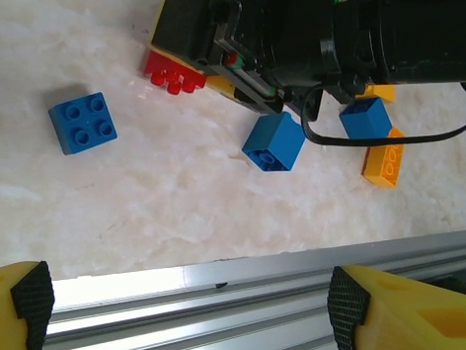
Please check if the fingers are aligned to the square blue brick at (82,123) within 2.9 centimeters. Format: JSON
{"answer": false}
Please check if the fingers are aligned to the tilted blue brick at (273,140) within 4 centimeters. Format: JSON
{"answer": false}
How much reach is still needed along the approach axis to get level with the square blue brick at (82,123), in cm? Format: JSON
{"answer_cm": 15.2}
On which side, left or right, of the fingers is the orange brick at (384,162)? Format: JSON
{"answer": "right"}
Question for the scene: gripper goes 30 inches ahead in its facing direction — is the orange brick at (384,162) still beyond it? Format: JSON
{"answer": false}
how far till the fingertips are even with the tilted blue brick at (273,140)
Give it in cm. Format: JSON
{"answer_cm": 21.2}
